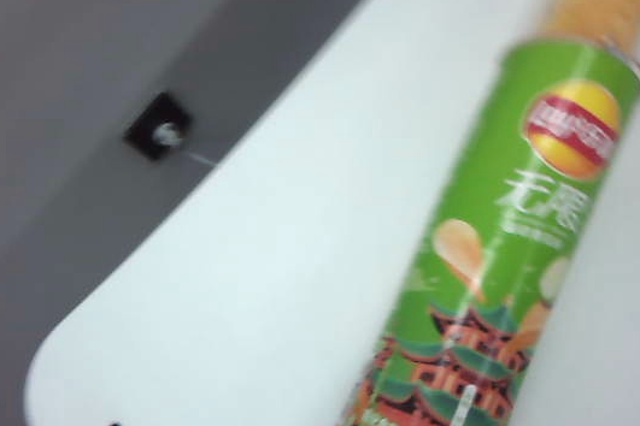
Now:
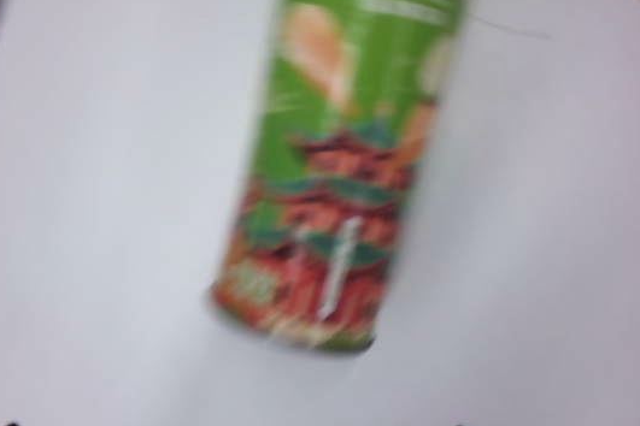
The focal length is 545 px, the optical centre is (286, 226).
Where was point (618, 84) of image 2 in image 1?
out of view
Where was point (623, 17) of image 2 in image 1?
out of view
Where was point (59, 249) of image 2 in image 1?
[265, 280]
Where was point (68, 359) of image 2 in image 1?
[243, 378]
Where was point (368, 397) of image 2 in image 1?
out of view
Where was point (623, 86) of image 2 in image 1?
out of view
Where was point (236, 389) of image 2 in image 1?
out of view
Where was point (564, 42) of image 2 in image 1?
out of view
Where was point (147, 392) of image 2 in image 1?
out of view
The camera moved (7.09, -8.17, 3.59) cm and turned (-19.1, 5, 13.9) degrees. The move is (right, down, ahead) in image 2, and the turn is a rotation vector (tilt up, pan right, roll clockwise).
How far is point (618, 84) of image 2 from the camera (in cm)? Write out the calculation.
Match in image 1: out of view, so can't triangulate
Estimated depth: about 20.8 cm
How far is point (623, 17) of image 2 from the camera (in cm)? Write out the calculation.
Match in image 1: out of view, so can't triangulate
Estimated depth: about 20.5 cm
